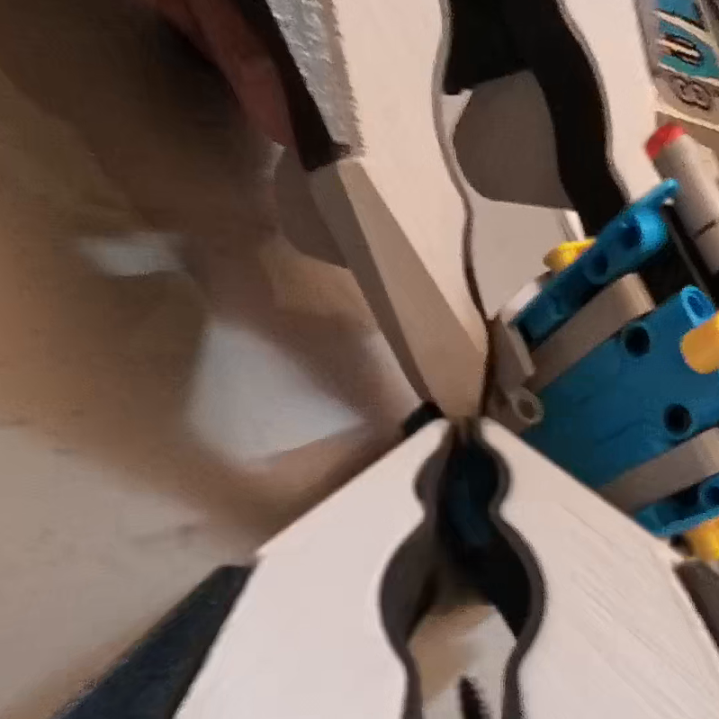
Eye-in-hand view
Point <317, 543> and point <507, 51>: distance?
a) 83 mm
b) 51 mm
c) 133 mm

c

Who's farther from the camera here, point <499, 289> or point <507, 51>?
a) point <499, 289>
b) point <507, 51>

a

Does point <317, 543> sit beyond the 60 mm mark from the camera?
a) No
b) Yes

b

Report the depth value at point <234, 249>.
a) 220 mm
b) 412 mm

a

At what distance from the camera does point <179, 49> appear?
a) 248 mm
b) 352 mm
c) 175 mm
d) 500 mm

a

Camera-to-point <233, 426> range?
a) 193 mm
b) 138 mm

a

